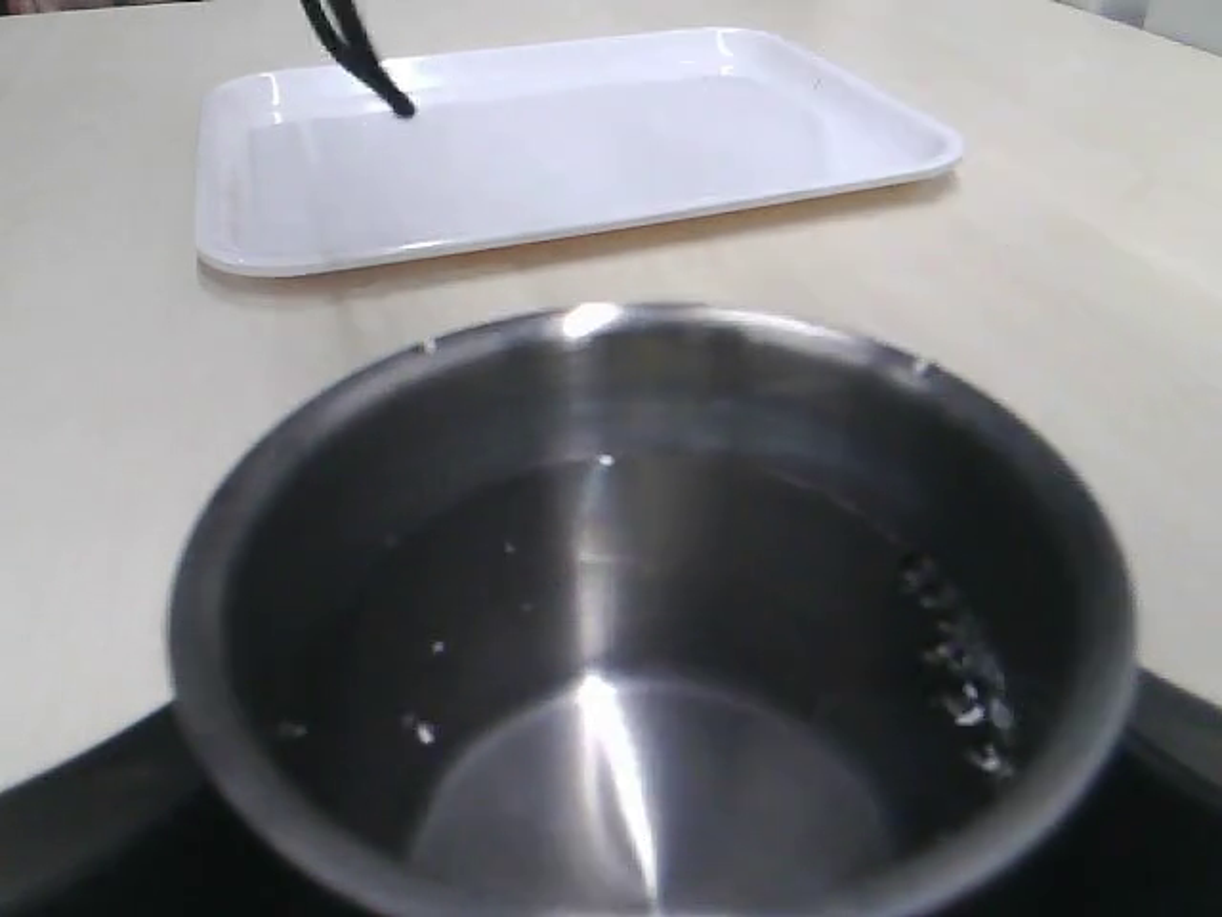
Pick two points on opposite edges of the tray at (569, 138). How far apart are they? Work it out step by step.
Real span: about 26.3 cm
Opposite edges: (198, 183), (902, 105)
Apparent span = sqrt((902 - 198)^2 + (183 - 105)^2) = 708 px
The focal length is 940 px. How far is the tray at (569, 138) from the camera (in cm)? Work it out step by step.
Distance from the camera = focal length * real span / apparent span = 940 * 26.3 / 708 = 34.9 cm
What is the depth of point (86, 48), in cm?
49.1
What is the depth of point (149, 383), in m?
0.24
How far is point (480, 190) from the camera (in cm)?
33.7
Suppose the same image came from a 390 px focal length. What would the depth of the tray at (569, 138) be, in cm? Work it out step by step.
Distance from the camera = focal length * real span / apparent span = 390 * 26.3 / 708 = 14.5 cm
